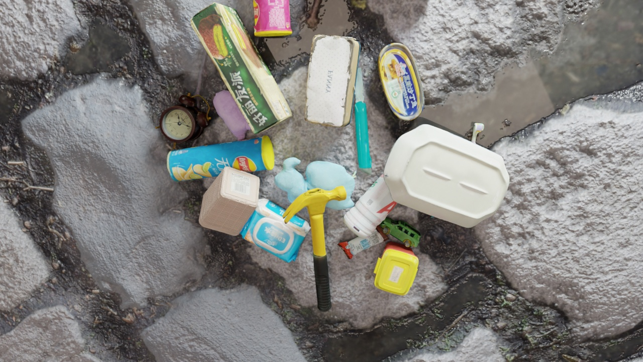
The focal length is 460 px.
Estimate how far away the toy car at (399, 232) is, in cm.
95.7
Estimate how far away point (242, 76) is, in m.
0.849
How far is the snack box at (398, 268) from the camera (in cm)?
95.8
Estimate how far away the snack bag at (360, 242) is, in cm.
98.2
